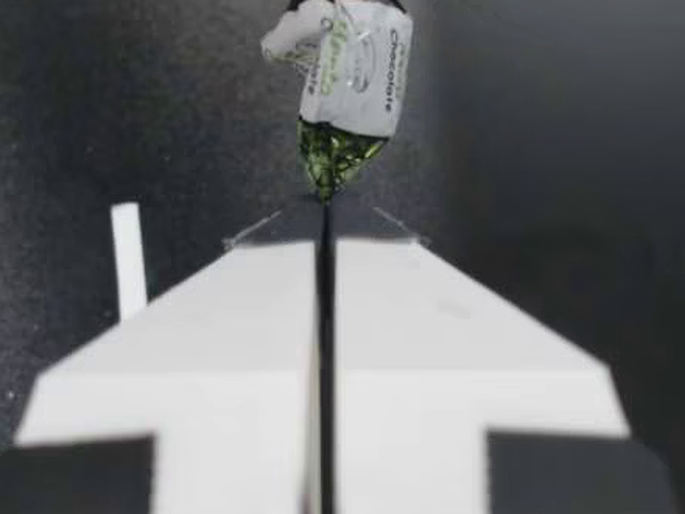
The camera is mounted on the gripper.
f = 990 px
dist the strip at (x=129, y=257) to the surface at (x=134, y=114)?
50 mm
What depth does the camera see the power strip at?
I don't see a power strip.
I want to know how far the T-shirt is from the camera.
I'd need a view that shows the T-shirt, and this one doesn't.
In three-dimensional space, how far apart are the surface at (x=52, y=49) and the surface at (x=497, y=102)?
162 mm
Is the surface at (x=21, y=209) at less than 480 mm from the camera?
yes
